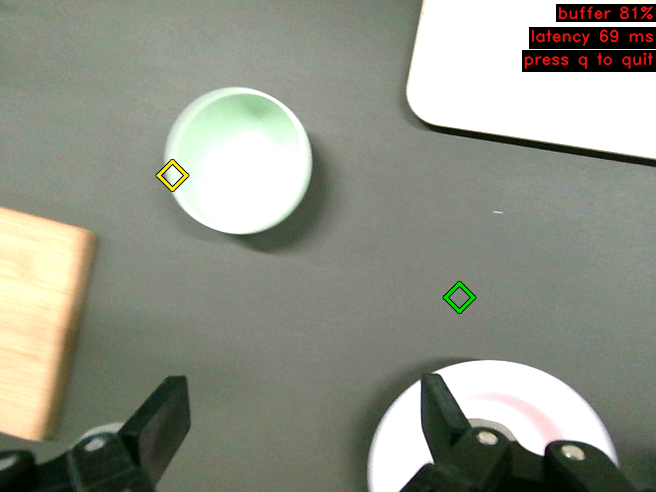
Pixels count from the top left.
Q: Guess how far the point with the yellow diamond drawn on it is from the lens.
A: 378 mm
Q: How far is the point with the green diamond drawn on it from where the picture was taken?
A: 404 mm
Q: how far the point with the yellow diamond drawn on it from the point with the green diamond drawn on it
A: 307 mm
